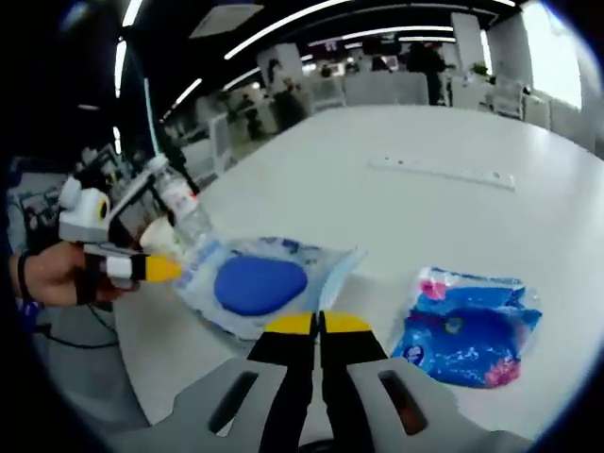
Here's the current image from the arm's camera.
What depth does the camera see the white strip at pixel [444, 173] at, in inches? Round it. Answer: 11
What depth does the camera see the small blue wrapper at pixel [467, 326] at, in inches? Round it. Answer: 4
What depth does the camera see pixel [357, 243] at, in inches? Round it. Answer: 9
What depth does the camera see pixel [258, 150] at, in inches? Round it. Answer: 26
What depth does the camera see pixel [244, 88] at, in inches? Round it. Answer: 134
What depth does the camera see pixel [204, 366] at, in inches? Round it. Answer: 6
